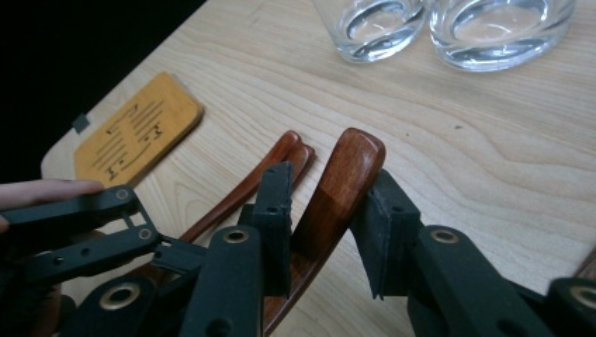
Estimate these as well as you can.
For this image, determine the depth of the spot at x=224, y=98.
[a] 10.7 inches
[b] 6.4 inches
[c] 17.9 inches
a

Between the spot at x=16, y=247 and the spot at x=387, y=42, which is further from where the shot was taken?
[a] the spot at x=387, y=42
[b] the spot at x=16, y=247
a

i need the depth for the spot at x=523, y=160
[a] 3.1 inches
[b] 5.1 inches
b

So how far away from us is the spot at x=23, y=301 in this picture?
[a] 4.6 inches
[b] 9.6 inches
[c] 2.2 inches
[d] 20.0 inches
a

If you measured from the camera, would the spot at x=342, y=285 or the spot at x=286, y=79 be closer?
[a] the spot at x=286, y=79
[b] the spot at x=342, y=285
b

